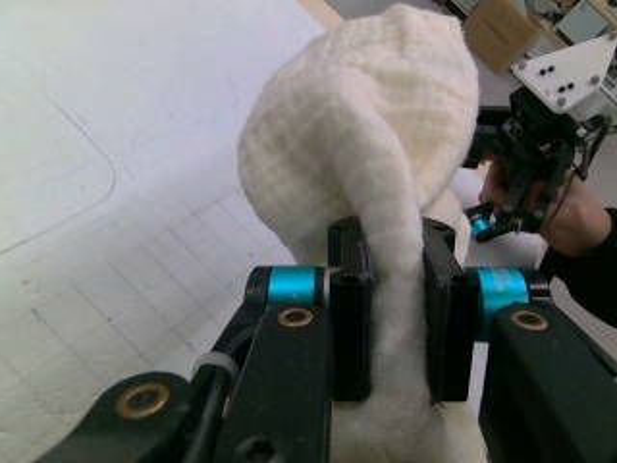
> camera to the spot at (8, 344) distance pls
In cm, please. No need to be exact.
19 centimetres
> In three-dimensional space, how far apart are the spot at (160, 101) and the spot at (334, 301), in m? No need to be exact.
0.28 metres
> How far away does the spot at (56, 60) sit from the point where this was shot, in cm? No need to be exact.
29 centimetres
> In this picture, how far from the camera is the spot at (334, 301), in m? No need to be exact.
0.08 metres
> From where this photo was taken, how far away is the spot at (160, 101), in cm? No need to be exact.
31 centimetres
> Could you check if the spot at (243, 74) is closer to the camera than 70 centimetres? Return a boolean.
true
